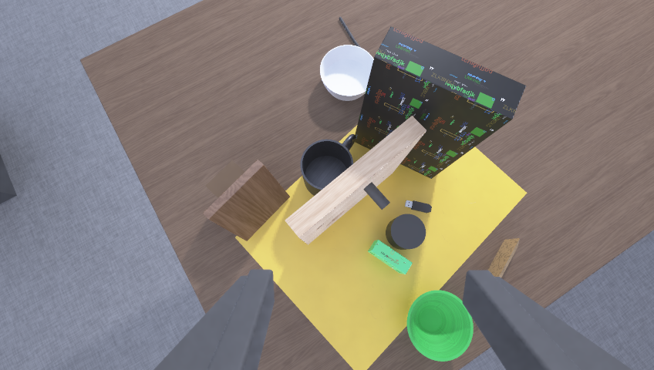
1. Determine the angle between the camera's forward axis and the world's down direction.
13°
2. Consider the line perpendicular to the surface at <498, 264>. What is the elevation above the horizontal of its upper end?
0°
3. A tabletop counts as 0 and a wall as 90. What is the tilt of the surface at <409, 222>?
0°
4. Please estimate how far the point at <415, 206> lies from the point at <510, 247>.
16 centimeters
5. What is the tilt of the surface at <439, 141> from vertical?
0°
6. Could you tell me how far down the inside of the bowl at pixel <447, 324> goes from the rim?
4 centimeters
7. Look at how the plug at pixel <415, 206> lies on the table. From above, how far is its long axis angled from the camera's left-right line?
13°
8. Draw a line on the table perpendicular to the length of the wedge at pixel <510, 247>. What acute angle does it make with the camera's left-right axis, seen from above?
32°
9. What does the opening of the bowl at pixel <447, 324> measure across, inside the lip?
9 centimeters
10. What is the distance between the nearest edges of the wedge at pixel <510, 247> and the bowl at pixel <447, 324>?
5 centimeters
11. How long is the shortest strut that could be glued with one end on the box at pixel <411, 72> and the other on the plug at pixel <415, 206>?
5 centimeters
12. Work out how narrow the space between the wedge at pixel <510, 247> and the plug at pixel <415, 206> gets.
13 centimeters
